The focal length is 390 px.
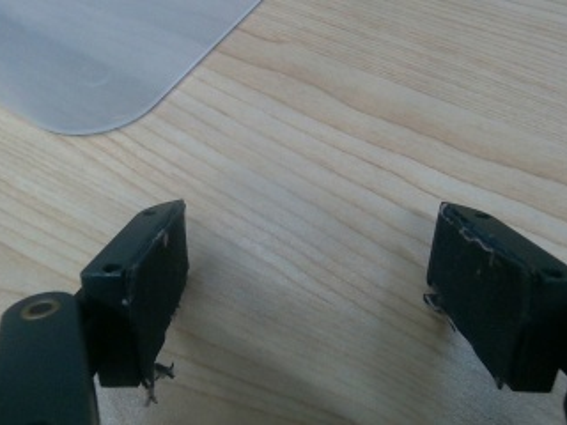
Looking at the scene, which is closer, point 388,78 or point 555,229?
point 555,229

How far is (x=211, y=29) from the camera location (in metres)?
0.18

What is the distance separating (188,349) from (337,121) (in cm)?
10.4

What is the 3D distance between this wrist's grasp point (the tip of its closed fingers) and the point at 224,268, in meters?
0.04

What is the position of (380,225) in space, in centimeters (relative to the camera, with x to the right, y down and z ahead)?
(3.4, 0.5, 13.9)

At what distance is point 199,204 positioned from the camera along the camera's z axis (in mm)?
144

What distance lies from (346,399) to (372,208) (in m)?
0.07

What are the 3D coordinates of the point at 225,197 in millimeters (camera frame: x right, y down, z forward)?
(-22, -6, 145)

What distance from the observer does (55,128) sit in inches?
6.34

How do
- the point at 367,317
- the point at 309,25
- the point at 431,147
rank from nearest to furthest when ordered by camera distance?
the point at 367,317 → the point at 431,147 → the point at 309,25

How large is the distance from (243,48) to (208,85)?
2.7 centimetres

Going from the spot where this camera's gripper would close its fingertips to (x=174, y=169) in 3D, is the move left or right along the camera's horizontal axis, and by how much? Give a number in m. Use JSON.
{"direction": "left", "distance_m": 0.048}

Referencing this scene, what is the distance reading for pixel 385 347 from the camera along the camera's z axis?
12.2cm

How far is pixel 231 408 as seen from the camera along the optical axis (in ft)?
0.38

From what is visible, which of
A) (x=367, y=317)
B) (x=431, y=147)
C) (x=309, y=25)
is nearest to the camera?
(x=367, y=317)

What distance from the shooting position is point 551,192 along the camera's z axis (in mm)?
144

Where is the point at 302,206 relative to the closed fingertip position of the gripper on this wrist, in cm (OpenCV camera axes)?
(0.2, -0.9, 3.0)

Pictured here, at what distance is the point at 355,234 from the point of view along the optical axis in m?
0.14

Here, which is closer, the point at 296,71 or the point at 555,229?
the point at 555,229

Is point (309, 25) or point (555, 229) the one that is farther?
point (309, 25)

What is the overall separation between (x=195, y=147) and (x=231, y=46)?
0.06 meters

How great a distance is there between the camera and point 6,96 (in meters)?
0.17

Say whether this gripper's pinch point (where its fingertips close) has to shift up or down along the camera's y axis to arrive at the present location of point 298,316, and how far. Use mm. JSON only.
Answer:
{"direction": "down", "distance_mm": 28}

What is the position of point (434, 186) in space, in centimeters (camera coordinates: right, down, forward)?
(5.6, -1.0, 14.5)

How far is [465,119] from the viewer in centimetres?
16.0

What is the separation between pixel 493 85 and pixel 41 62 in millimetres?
206

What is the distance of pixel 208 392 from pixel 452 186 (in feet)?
0.36
